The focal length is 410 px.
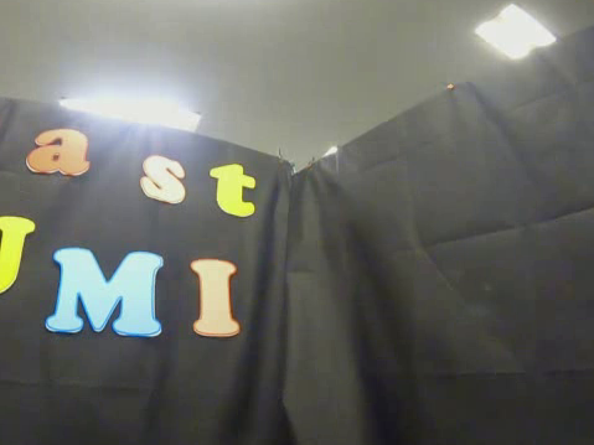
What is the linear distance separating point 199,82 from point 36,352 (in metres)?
2.316

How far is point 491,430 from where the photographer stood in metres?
0.740

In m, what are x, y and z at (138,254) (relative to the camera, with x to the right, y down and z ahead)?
(-0.509, 0.109, 1.242)

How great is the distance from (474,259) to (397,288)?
0.263 metres

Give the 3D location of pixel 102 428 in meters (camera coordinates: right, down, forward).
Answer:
(-0.542, 0.671, 0.923)

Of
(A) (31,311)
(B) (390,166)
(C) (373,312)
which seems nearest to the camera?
(A) (31,311)

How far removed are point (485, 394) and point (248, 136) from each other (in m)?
2.788

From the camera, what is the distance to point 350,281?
4.481 ft

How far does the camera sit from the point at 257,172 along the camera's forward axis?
1746mm

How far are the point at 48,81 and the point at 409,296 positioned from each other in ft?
9.133

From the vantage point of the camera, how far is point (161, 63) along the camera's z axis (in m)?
2.448

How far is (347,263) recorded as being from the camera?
55.98 inches

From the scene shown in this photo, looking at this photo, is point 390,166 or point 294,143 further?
point 294,143

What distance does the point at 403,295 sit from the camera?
1.159m

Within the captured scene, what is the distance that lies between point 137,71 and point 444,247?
2.326 m

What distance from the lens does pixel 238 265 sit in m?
1.445

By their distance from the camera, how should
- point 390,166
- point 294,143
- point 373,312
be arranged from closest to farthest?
point 373,312, point 390,166, point 294,143

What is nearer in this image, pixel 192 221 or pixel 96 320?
pixel 96 320

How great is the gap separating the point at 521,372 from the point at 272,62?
7.825ft

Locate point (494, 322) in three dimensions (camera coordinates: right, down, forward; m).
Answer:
(0.504, 0.236, 0.907)

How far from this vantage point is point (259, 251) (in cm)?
152.5

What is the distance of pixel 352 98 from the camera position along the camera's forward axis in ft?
9.126

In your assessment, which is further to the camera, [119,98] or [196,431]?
[119,98]
